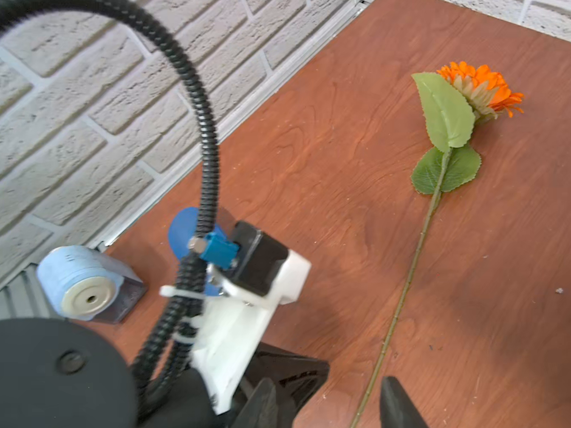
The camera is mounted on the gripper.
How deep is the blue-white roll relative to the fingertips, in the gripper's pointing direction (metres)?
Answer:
Around 0.184 m
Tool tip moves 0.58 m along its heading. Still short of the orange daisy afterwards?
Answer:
No
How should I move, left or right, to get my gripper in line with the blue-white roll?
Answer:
Left
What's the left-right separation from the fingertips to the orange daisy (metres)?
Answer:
0.175 m right
